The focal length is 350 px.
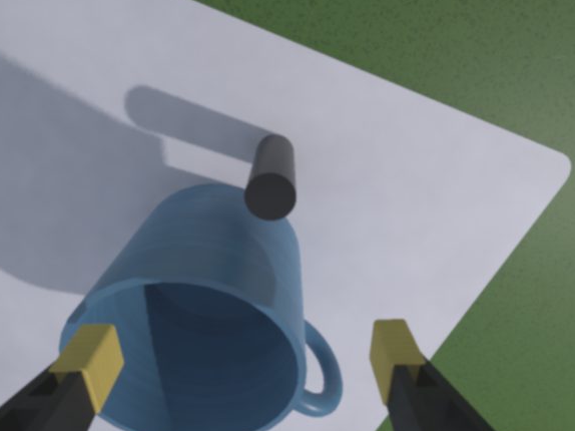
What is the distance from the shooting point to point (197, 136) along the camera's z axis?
0.558 ft

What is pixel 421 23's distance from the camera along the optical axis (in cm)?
15.1

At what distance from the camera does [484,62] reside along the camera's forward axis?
0.517 ft

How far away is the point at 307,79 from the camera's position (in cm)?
15.9

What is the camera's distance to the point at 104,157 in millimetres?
175

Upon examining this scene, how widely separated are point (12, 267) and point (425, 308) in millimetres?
244

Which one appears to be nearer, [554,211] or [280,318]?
[280,318]

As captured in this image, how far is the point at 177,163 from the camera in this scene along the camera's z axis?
0.176 metres

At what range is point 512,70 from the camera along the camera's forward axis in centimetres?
15.9

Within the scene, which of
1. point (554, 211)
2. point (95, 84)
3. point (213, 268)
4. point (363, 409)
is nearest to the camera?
point (213, 268)

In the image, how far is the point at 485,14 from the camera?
0.149m

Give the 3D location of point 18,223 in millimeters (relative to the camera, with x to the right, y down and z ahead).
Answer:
(-144, 4, 191)

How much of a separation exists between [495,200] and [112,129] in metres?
0.196

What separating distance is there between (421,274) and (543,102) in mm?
105

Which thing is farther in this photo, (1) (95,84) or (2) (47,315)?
(2) (47,315)

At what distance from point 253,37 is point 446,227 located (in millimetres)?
136

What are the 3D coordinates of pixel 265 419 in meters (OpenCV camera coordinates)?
(-0.009, 0.085, 0.146)
